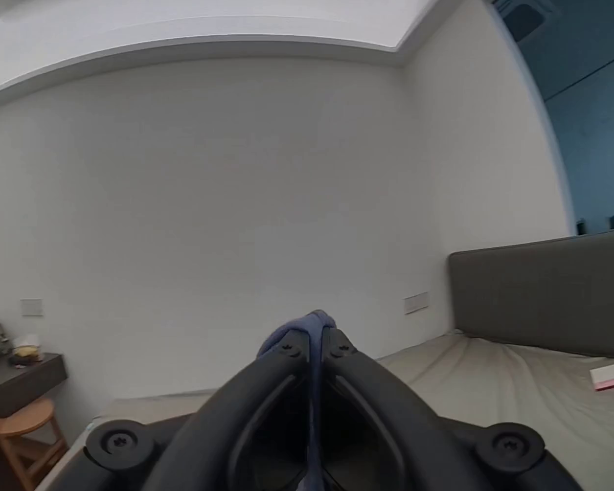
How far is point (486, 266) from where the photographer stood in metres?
1.27

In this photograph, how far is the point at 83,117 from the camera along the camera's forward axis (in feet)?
3.80

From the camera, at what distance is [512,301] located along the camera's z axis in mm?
1106

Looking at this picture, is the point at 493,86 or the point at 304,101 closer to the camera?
the point at 493,86

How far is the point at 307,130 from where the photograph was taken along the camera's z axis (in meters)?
1.47

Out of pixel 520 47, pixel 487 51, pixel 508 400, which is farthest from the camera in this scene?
pixel 520 47

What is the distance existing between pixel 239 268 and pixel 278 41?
1.30 meters

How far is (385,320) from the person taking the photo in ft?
4.92

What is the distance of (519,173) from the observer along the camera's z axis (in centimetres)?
103.5

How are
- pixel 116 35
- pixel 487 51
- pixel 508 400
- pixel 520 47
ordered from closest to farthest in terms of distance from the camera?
pixel 508 400 < pixel 487 51 < pixel 116 35 < pixel 520 47

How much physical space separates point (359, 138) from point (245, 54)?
879 mm

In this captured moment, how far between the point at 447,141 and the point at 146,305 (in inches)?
74.64

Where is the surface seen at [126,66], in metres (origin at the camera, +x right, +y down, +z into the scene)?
(-1.113, -1.038, 1.212)

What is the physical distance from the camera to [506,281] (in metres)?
1.14

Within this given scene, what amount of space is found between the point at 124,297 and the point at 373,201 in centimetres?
142.2

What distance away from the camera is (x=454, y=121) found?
53.78 inches

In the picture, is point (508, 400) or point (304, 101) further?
point (304, 101)

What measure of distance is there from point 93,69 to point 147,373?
5.774 feet

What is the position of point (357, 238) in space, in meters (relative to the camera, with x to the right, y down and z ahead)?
(0.273, -0.036, 1.494)

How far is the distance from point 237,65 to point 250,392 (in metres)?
1.78

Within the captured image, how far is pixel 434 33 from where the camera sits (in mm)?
1274

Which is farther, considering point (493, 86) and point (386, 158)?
point (386, 158)

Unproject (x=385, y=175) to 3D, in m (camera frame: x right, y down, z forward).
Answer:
(0.463, -0.407, 1.565)
